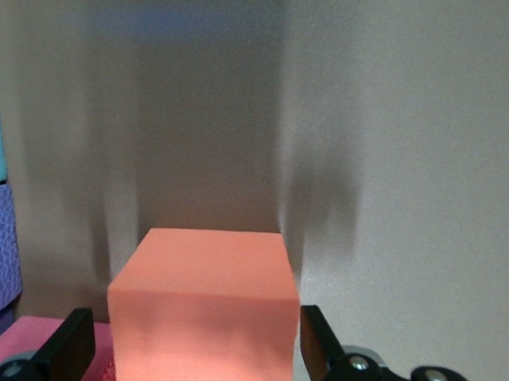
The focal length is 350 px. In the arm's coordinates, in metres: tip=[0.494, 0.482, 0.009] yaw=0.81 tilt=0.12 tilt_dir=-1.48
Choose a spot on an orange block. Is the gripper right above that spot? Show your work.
Orange block: at (203, 301)
Spot straight below the gripper: (197, 310)
Offset right in the picture ~ 0.009 m
Offset up in the picture ~ 0.033 m
Picture right, in the arm's axes = (cos(yaw), sin(yaw)) = (cos(0.81), sin(0.81)) = (0.689, 0.724)
Picture up, in the arm's axes = (-sin(yaw), cos(yaw)) = (-0.724, 0.689)
Move = offset right * picture right + offset up * picture up = 0.009 * (0.689, 0.724) + 0.033 * (-0.724, 0.689) = (-0.018, 0.029) m
Target = tip + move = (0.494, 0.482) + (-0.018, 0.029) = (0.476, 0.511) m
Length of the move = sqrt((-0.018)**2 + 0.029**2) = 0.034 m
Lined up (within 0.02 m)? 0.034 >= 0.02, so no
